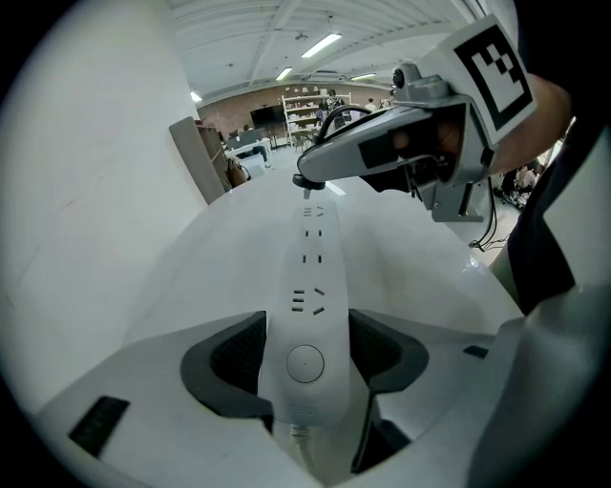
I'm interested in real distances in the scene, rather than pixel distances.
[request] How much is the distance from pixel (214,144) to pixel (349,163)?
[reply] approximately 125.3 cm
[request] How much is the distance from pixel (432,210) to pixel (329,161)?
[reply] approximately 10.2 cm
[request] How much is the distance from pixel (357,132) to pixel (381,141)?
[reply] approximately 1.6 cm
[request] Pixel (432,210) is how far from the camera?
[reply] approximately 10.3 cm
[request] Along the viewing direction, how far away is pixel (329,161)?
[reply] approximately 9.4 cm
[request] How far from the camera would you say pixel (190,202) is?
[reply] approximately 58.3 cm
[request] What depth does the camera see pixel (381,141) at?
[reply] approximately 7.0 cm
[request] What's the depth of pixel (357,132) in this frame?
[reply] approximately 7.4 cm
